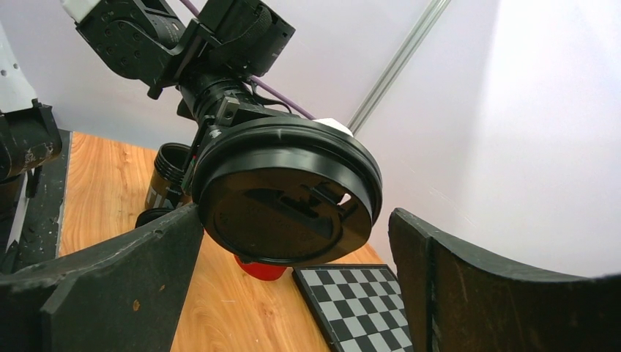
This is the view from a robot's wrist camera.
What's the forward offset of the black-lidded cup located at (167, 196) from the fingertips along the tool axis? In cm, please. 20.4 cm
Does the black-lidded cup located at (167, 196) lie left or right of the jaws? left
